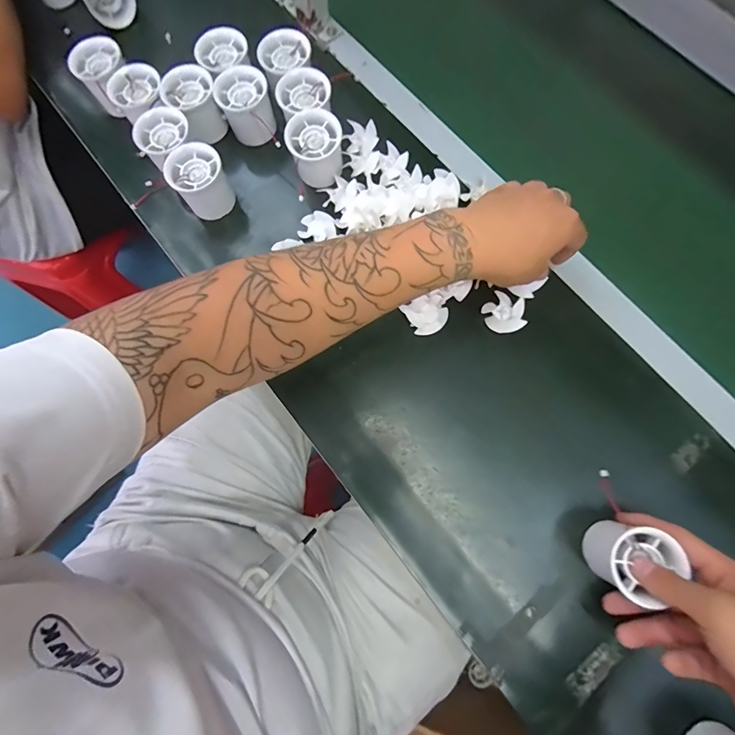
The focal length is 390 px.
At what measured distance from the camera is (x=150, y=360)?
0.237 m

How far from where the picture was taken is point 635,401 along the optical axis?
0.375 metres

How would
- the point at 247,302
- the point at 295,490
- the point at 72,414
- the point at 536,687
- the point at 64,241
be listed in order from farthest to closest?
the point at 64,241
the point at 295,490
the point at 536,687
the point at 247,302
the point at 72,414

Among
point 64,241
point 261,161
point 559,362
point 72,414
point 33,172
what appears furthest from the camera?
point 64,241

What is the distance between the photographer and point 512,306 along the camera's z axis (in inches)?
15.19

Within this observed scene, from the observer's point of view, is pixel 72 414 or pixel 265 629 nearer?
pixel 72 414

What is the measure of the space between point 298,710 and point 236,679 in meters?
0.074

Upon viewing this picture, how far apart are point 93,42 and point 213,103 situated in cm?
15.0

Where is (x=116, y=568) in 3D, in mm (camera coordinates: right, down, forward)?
(-207, 165, 320)

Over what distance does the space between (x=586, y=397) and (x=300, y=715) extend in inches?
15.21

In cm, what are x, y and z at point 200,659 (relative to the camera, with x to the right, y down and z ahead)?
(-11.7, 20.4, 27.2)

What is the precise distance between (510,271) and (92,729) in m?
0.357

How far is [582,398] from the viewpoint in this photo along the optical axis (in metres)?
0.396

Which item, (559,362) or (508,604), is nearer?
(508,604)

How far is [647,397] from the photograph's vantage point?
370 millimetres

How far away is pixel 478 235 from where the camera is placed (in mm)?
275

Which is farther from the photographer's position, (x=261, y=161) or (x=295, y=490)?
(x=295, y=490)

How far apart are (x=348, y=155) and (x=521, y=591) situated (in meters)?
0.467

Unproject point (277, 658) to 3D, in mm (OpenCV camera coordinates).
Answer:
(-78, 252, 337)

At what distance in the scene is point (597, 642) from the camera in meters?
0.331

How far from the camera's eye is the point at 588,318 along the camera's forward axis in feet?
1.283

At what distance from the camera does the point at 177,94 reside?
413 millimetres

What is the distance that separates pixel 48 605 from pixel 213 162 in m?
0.383
